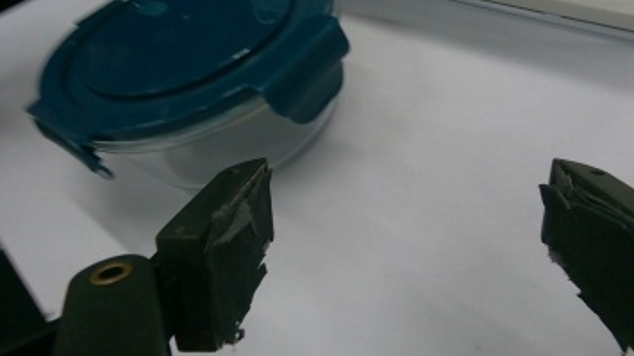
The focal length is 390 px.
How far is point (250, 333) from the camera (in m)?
0.162
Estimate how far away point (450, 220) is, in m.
0.177
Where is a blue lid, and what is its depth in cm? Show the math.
Pixel: (220, 34)
Edges: (40, 96), (334, 20)
Span in pixels = sqrt((334 - 40)^2 + (96 - 20)^2) = 304 px
Real span ≈ 14.0 cm
Distance from the camera = focal length * real span / span in pixels = 390 * 14.0 / 304 = 18.0 cm
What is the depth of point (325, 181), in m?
0.203
